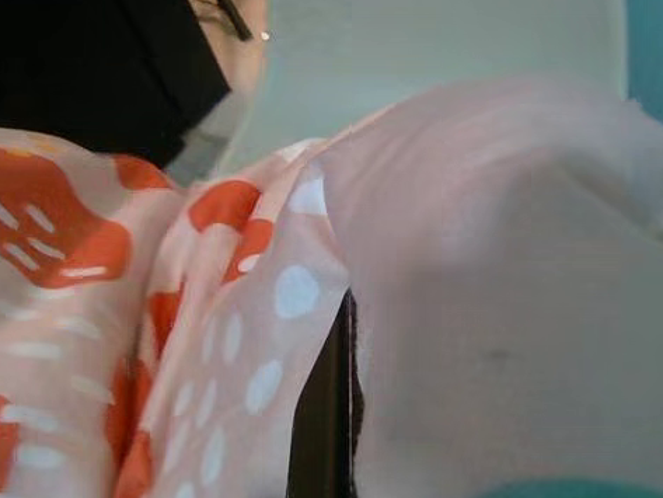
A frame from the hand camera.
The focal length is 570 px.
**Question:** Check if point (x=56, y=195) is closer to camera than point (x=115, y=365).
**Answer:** no

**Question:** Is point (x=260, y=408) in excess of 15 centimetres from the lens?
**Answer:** no

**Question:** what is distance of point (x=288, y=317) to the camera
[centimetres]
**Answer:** about 10.9 centimetres

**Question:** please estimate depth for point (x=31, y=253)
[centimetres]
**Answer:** about 19.3 centimetres

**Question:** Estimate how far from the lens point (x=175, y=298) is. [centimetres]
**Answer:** about 19.4 centimetres

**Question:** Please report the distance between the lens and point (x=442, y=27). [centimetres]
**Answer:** about 48.0 centimetres

